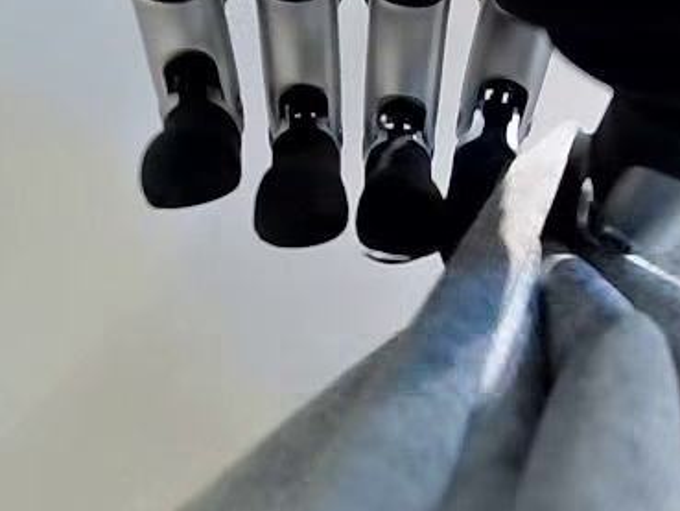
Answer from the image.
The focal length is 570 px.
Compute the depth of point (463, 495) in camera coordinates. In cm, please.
Around 7.1 centimeters.
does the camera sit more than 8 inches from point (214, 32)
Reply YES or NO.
NO
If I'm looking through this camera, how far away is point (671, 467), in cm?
It's about 6.9 centimeters away.
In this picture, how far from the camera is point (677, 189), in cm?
I'd estimate 8.5 centimeters.
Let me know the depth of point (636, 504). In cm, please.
Estimated at 6.4 centimeters.
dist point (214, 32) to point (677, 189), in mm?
I get 86 millimeters.
